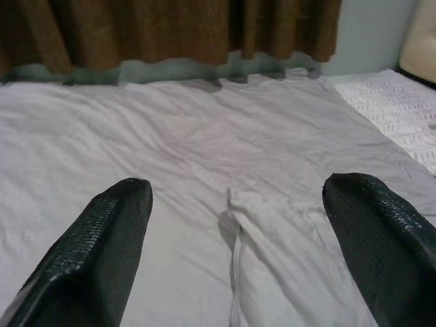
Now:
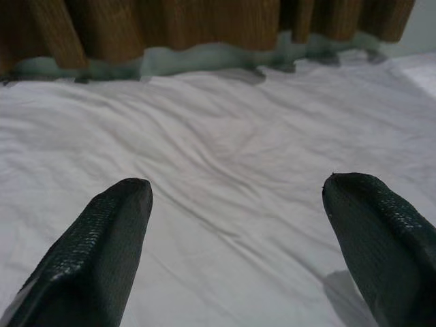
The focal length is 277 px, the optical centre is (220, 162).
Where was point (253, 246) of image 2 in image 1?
[178, 197]
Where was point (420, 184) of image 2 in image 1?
[314, 163]
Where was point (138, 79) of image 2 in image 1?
[116, 85]
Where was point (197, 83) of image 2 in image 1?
[164, 89]
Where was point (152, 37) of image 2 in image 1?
[128, 51]
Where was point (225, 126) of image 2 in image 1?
[178, 121]
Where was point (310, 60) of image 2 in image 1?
[262, 75]
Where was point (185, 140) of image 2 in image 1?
[144, 130]
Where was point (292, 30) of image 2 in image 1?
[241, 49]
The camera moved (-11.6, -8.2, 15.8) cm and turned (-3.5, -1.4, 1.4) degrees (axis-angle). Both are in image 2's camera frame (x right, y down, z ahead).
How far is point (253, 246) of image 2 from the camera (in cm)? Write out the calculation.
Same point in image 1: (178, 197)
Lens distortion: small
Without the rotation = (178, 197) rotated by (3.5, 1.4, -1.4) degrees = (186, 181)
Parallax in x = 186 − 253 = -67 px
Pixels from centre = 186 − 220 = -34 px
Depth = (focal length × move right − pixels from centre × move ahead) / parallax = (277 × (-11.6) − (-34) × 15.8) / (-67) = (-3213.2 − (-537.2)) / (-67) = -2676 / (-67) = 39.9 cm
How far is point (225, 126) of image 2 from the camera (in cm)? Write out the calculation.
Same point in image 1: (178, 121)
Lens distortion: small
Without the rotation = (178, 121) rotated by (3.5, 1.4, -1.4) degrees = (183, 105)
Parallax in x = 183 − 225 = -42 px
Pixels from centre = 183 − 220 = -37 px
Depth = (focal length × move right − pixels from centre × move ahead) / parallax = (277 × (-11.6) − (-37) × 15.8) / (-42) = (-3213.2 − (-584.6)) / (-42) = -2628.6 / (-42) = 62.6 cm
